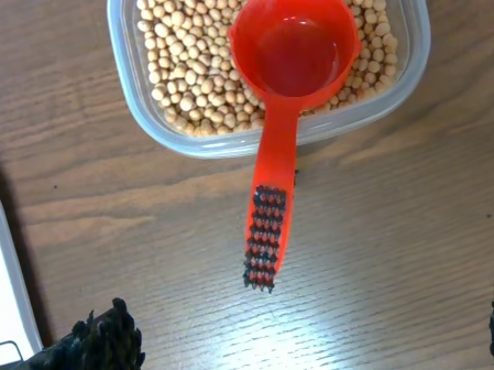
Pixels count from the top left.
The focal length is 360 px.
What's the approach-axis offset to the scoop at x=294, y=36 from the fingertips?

5.9 inches

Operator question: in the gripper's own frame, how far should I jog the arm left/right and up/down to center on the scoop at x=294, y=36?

0.2 inches to the left, 2.7 inches up

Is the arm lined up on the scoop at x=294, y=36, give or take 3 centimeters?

No

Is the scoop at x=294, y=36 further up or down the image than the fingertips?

Up

